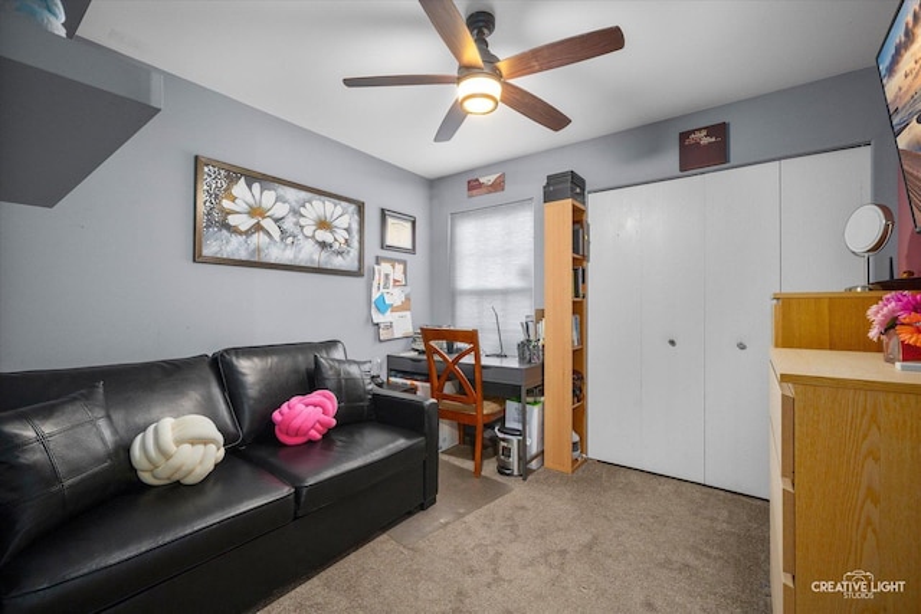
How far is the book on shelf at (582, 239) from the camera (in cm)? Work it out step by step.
Edges: (581, 222), (580, 256)
True size ≈ 26.4 cm
Size in pixels = √((581 - 580)² + (256 - 222)²) = 34 px
Focal length ≈ 400 px
Depth = focal length · true size / size in pixels = 400 · 26.4 / 34 = 310.6 cm
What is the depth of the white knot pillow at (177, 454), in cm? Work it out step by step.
Edges: (129, 449), (225, 449)
True size ≈ 37.0 cm
Size in pixels = 225 - 129 = 96 px
Depth = focal length · true size / size in pixels = 400 · 37.0 / 96 = 154.2 cm
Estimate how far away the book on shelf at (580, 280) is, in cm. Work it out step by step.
Edges: (579, 266), (579, 298)
True size ≈ 24.7 cm
Size in pixels = 298 - 266 = 32 px
Depth = focal length · true size / size in pixels = 400 · 24.7 / 32 = 308.8 cm
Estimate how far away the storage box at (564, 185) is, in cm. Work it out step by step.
Edges: (542, 188), (586, 188)
True size ≈ 32.5 cm
Size in pixels = 586 - 542 = 44 px
Depth = focal length · true size / size in pixels = 400 · 32.5 / 44 = 295.5 cm
